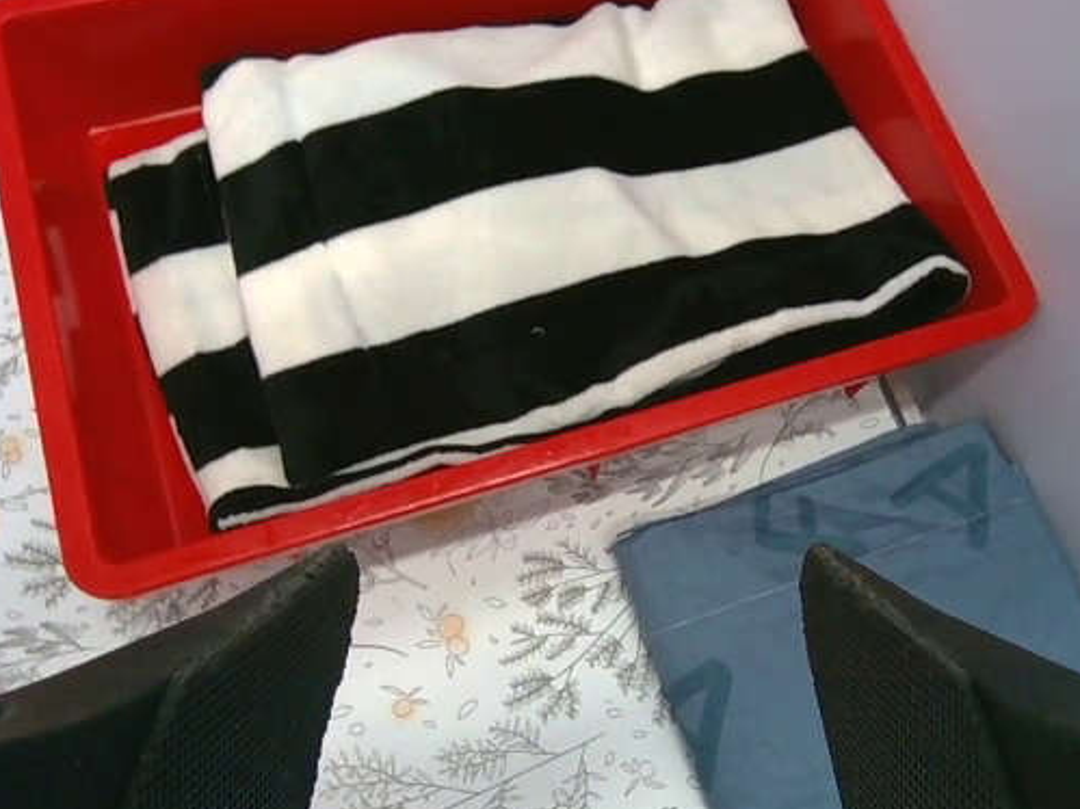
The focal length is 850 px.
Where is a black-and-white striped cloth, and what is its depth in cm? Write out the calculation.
Pixel: (468, 243)
Endpoints: (138, 319), (850, 122)
Span in pixels = √((850 - 138)² + (319 - 122)²) = 739 px
Actual span ≈ 38.3 cm
Distance = focal length × actual span / span in pixels = 850 × 38.3 / 739 = 44.1 cm
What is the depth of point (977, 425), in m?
0.446
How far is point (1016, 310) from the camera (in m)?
0.395
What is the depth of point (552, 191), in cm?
41.6
